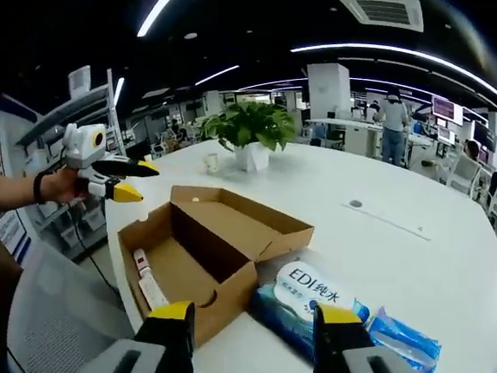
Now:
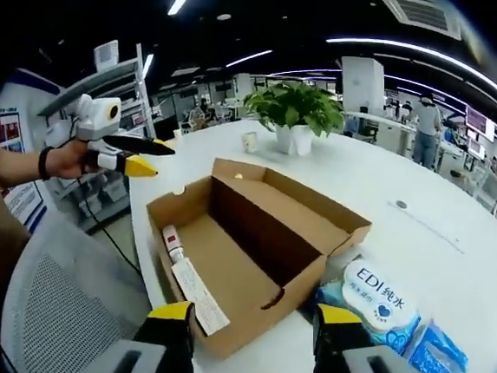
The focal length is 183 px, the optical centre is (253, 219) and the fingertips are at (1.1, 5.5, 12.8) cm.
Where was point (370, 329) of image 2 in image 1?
[302, 322]
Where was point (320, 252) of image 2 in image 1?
[249, 259]
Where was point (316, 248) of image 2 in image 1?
[246, 256]
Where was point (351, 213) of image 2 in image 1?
[293, 220]
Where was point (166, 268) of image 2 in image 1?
[135, 286]
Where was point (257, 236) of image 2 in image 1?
[207, 251]
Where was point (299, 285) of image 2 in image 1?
[231, 288]
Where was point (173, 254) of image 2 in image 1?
[142, 273]
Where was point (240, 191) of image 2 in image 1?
[191, 214]
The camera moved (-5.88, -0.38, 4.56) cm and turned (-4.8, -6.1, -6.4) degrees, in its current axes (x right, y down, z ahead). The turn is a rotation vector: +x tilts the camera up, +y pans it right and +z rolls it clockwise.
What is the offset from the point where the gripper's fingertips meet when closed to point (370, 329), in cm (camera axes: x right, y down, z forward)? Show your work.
Same point in image 1: (302, 322)
Lens distortion: too large to triangulate
Estimated depth ≈ 13.4 cm
Right of the camera ≈ 12.0 cm
Down from the camera ≈ 11.2 cm
From the fingertips = (right, down, depth) − fingertips = (12.0, 11.2, 13.4) − (1.1, 5.5, 12.8) = (10.9, 5.7, 0.6) cm
Between the fingers? no
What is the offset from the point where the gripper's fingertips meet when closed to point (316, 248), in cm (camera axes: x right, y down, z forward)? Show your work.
Same point in image 1: (246, 256)
Lens distortion: small
Corrected for the turn = (246, 256) rotated by (4.8, 6.1, 6.4) degrees = (262, 240)
Shift in x = 262 − 316 = -54 px
Pixels from centre = 262 − 253 = 9 px
Depth = (focal length × move right − pixels from centre × move ahead) ÷ shift = (183 × (-5.88) − 9 × 4.56) ÷ (-54) = (-1076.04 − 41.04) ÷ (-54) = -1117.08 ÷ (-54) = 20.7 cm
Right of the camera ≈ 7.4 cm
Down from the camera ≈ 3.4 cm
From the fingertips = (right, down, depth) − fingertips = (7.4, 3.4, 20.7) − (1.1, 5.5, 12.8) = (6.3, -2.1, 7.9) cm
Between the fingers? no
